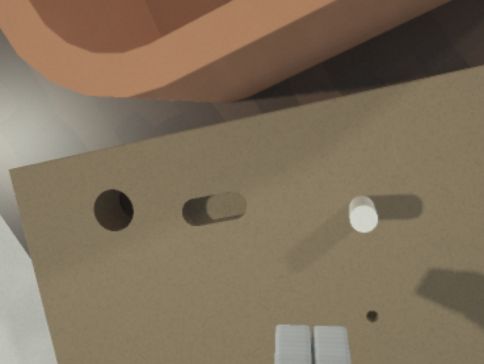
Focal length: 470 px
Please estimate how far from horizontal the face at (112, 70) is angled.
0°

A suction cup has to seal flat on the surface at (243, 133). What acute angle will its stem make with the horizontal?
90°

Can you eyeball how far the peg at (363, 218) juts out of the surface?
0.6 inches

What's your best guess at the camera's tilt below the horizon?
75°

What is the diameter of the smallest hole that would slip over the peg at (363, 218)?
0.3 inches

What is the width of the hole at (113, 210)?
0.6 inches

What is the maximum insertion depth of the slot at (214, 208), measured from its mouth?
0.3 inches

